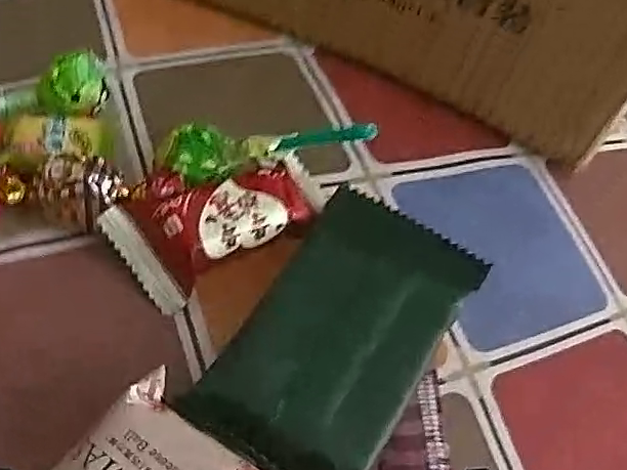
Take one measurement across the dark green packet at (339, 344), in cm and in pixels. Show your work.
Physical size ≈ 4.5 cm
Endpoints: (266, 296), (413, 392)
Apparent size = √((413 - 266)² + (392 - 296)²) = 176 px
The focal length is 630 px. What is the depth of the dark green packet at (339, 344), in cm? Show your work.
Distance from the camera = focal length × physical size / apparent size = 630 × 4.5 / 176 = 16.1 cm
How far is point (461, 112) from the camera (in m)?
0.233
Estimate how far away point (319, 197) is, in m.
0.189
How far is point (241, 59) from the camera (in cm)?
23.8
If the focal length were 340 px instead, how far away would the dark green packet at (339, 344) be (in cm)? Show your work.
Distance from the camera = focal length × physical size / apparent size = 340 × 4.5 / 176 = 8.7 cm
